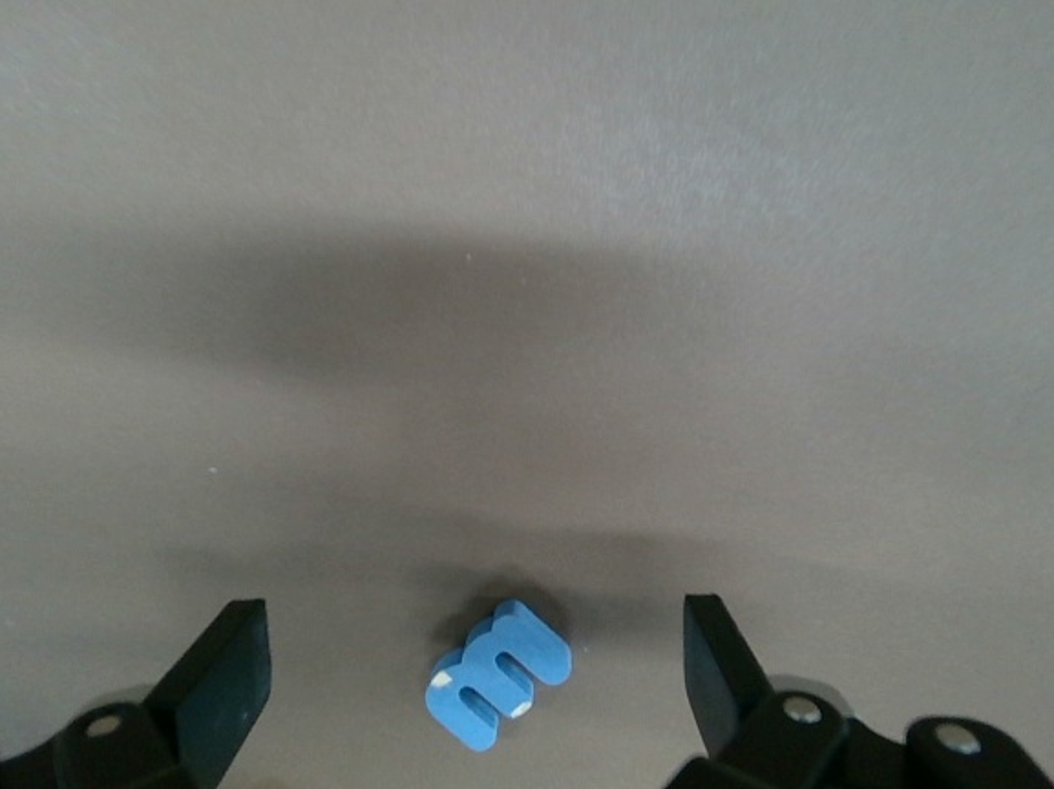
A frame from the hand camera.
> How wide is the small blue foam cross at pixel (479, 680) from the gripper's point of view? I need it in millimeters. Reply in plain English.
Side to side, the width of the small blue foam cross at pixel (479, 680) is about 23mm.
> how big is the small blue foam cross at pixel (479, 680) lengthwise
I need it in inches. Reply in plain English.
Based on the photo, the length of the small blue foam cross at pixel (479, 680) is estimated at 1.5in.
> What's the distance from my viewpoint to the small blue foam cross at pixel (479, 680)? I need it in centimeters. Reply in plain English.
Looking through the camera, the small blue foam cross at pixel (479, 680) is about 17.8cm away.
